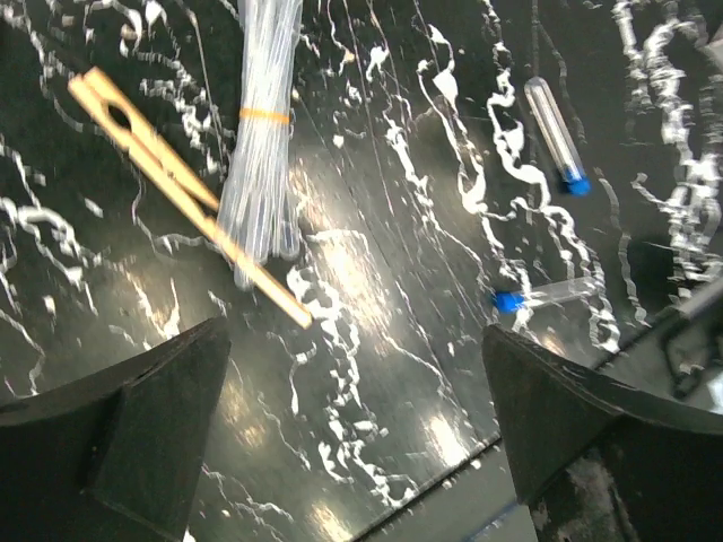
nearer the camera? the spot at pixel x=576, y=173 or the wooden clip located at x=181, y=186 It's the wooden clip located at x=181, y=186.
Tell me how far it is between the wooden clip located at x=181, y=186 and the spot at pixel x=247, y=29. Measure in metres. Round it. It comes to 0.09 m.
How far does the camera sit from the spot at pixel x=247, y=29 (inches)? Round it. Looks like 9 in.
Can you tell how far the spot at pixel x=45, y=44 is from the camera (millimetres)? The spot at pixel x=45, y=44 sits about 219 mm away.
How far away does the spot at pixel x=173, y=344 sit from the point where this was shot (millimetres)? Roughly 115 mm from the viewpoint.
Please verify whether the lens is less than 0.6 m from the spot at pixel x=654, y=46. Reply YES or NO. YES
